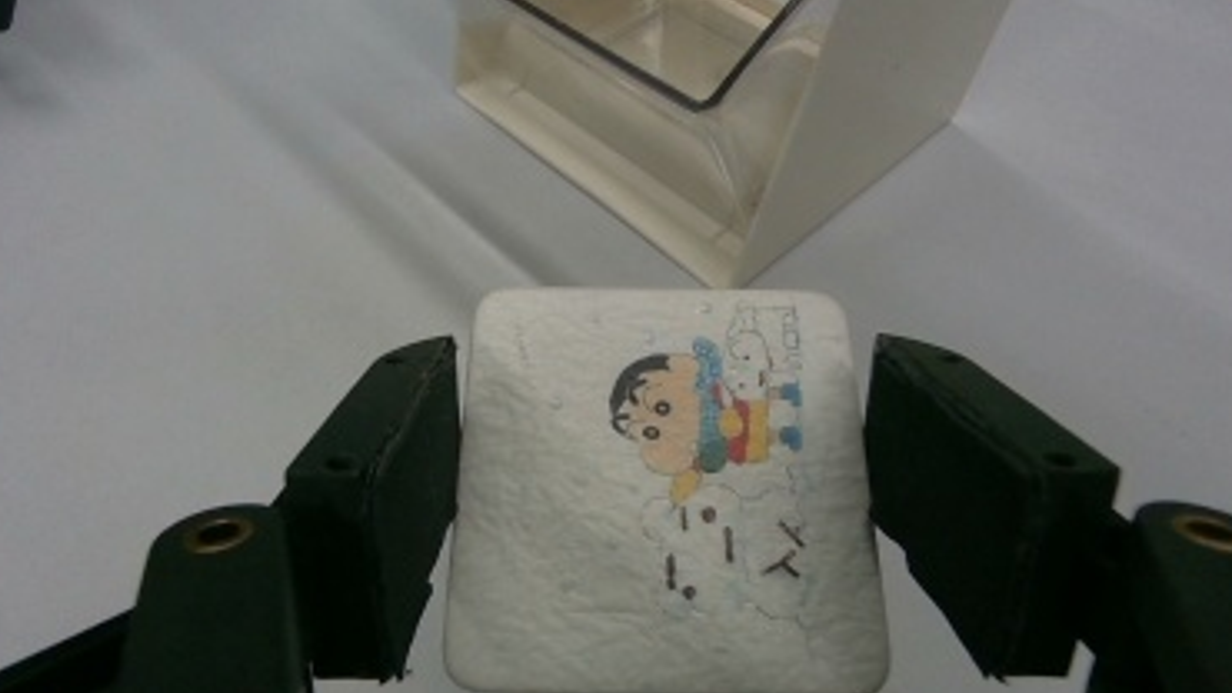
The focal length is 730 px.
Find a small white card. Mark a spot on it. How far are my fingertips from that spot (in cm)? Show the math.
Where the fingertips would meet: at (658, 381), depth ≈ 11.2 cm
Small white card: at (664, 558), depth ≈ 8.3 cm
Ahead = object depth - fingertip depth = 8.3 - 11.2 = -2.9 cm
Right of the fingertips ≈ -0.2 cm
Down from the fingertips ≈ 1.9 cm
Distance = √(ahead² + right² + down²) = √((-2.9)² + (-0.2)² + 1.9²) = 3.5 cm
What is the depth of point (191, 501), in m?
0.179
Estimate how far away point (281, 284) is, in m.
0.220
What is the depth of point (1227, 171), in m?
0.251
